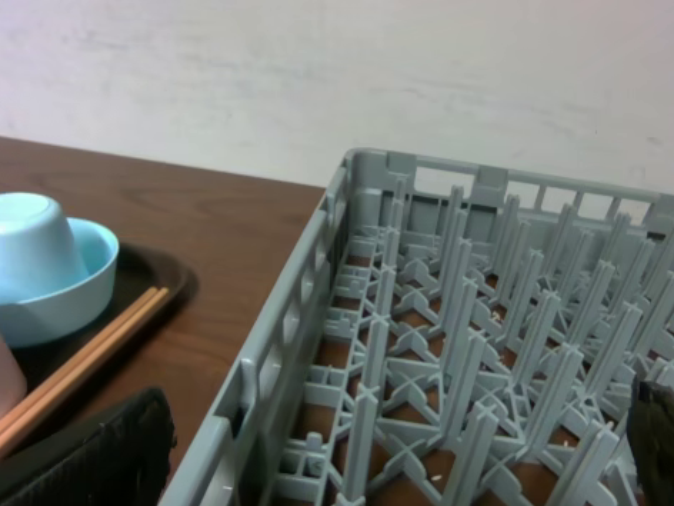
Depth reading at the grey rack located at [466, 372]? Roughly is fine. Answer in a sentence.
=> The distance between the lens and the grey rack is 27 cm.
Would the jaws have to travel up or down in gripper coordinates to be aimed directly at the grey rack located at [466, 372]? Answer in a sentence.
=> To aim directly at the grey rack located at [466, 372], the end effector must shift, in its own frame, down.
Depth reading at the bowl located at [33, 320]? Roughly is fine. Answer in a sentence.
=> The distance between the lens and the bowl located at [33, 320] is 30 cm.
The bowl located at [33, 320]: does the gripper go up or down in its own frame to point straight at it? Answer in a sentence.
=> For pointing at the bowl located at [33, 320], the required vertical shift in gripper coordinates is down.
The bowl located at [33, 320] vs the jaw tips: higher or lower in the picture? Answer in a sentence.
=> The bowl located at [33, 320] is higher in the picture.
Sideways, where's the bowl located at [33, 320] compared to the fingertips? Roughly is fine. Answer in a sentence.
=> The left-right offset of the bowl located at [33, 320] with respect to the end effector is 23 cm left.
